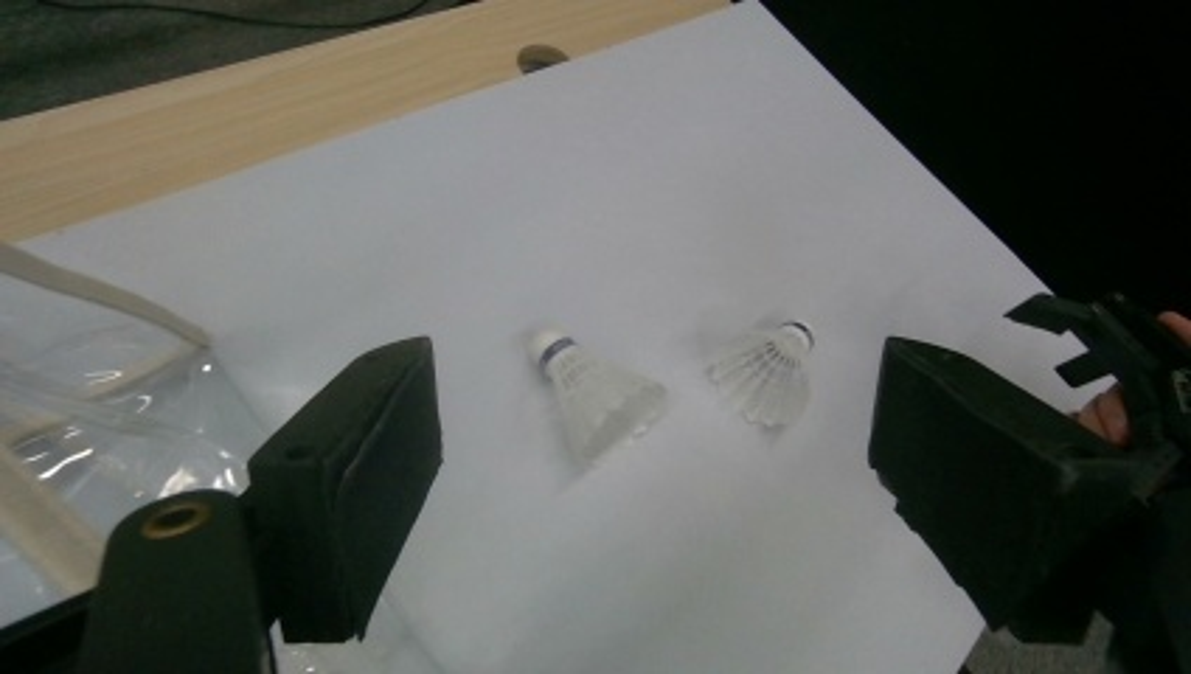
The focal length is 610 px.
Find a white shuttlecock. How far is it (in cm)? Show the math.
Location: (610, 400)
Endpoints: (567, 431), (605, 359)
Size in pixels = √((605 - 567)² + (431 - 359)²) = 81 px
Real size ≈ 4.4 cm
Distance from the camera = focal length × real size / size in pixels = 610 × 4.4 / 81 = 33.1 cm
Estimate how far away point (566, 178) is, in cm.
43.7
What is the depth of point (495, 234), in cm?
39.9
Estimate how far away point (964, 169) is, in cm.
64.3
